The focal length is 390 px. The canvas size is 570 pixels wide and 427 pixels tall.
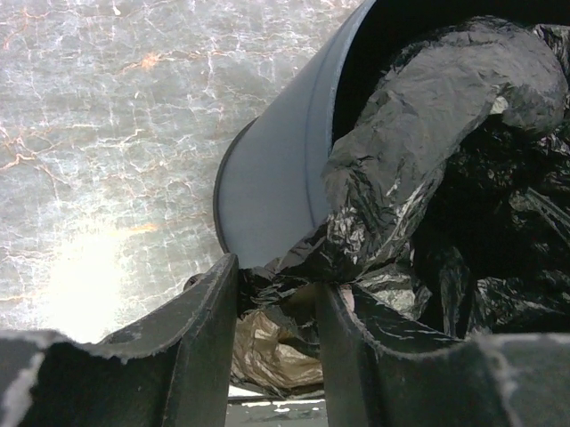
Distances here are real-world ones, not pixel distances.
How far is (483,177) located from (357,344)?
0.853 ft

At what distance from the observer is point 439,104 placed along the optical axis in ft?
0.450

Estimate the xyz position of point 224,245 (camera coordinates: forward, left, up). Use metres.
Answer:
(0.389, 0.061, -0.033)

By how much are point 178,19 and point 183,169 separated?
15.7 centimetres

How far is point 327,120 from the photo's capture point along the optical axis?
0.523 feet

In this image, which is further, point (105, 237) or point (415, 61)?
point (105, 237)

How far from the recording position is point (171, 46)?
0.392 m

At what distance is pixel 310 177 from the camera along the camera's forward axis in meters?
0.178

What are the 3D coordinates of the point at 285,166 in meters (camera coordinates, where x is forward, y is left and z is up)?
(0.212, 0.000, 0.026)

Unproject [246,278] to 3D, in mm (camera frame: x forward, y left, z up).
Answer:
(138, 14, -23)

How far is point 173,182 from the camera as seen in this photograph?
38.4 cm

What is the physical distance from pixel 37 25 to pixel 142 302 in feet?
0.912

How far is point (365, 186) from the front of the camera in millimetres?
120

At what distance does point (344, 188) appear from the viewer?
12.0cm

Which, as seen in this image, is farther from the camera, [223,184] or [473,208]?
[223,184]

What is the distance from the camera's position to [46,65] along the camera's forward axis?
35.4 cm

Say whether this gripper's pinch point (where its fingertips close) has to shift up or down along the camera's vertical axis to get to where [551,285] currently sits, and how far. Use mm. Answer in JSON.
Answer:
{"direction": "down", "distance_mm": 24}

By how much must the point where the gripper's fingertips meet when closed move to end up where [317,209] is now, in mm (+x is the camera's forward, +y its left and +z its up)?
(20, -18, 21)

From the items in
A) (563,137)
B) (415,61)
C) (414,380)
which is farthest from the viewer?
(563,137)

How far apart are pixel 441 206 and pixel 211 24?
0.977 ft

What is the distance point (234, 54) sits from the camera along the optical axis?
412 mm

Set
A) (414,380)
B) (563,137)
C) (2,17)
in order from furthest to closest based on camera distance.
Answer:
1. (2,17)
2. (563,137)
3. (414,380)

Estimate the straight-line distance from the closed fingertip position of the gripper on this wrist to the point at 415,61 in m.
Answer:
0.101

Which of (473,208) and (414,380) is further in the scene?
(473,208)

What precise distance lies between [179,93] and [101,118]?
8.0 centimetres

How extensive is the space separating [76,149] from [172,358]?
0.356 metres

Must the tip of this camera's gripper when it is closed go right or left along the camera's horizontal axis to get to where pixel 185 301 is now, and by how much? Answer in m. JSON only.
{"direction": "left", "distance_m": 0.021}
